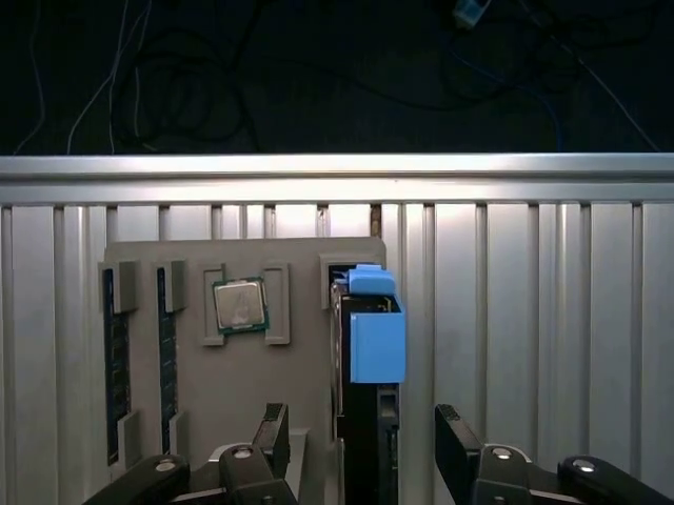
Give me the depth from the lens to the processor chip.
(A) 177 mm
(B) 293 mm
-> (B) 293 mm
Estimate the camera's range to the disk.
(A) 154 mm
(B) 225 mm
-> (A) 154 mm
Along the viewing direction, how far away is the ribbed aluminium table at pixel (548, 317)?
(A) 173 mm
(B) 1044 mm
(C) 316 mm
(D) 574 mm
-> (C) 316 mm
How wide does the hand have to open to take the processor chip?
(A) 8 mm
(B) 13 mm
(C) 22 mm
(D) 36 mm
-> (D) 36 mm
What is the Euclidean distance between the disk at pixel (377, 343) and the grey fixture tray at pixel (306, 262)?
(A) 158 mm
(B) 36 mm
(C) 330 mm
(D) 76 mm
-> (A) 158 mm
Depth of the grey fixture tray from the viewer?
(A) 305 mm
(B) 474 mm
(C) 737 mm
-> (A) 305 mm
